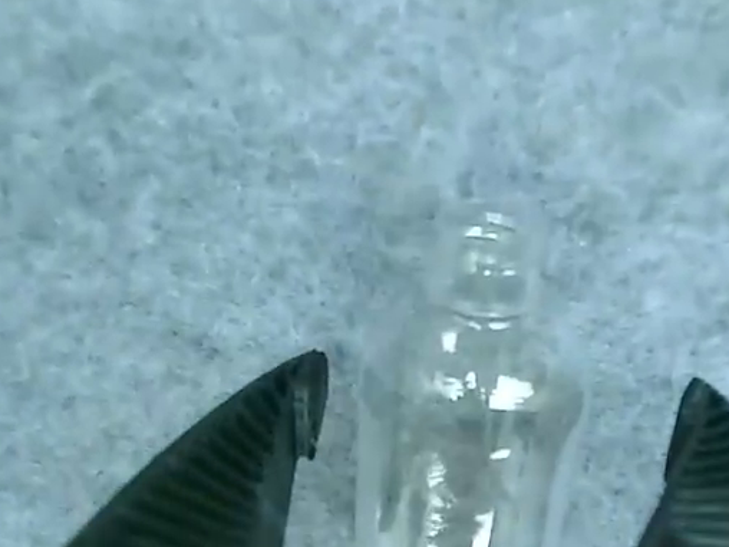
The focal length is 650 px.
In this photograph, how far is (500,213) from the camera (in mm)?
124

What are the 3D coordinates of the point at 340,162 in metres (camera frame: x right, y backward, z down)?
(-0.004, -0.122, -0.021)

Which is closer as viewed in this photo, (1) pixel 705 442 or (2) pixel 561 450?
(1) pixel 705 442

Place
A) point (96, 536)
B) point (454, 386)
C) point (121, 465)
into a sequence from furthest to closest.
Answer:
1. point (121, 465)
2. point (454, 386)
3. point (96, 536)

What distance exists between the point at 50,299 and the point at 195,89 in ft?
0.195

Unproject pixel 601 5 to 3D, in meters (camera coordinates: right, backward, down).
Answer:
(0.039, -0.105, -0.044)

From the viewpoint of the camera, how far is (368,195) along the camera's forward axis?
0.125m

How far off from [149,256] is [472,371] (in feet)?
0.232

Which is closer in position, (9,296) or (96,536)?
(96,536)

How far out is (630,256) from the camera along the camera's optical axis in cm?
12.6

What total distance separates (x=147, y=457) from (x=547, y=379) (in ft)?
0.325

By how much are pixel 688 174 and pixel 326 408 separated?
0.298ft

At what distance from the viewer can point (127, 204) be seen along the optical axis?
0.131 m

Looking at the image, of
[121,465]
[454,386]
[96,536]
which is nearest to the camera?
[96,536]

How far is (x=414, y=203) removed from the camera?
0.408ft

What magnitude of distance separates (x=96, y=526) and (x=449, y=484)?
82 mm

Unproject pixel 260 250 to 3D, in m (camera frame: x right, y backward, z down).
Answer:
(-0.021, -0.133, -0.005)

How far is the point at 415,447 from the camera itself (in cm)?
14.3

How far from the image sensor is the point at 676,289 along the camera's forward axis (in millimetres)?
128

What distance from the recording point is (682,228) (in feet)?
0.400

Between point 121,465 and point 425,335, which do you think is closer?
point 425,335

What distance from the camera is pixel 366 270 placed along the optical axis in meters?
0.132

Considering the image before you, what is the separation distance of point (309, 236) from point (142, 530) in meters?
0.063
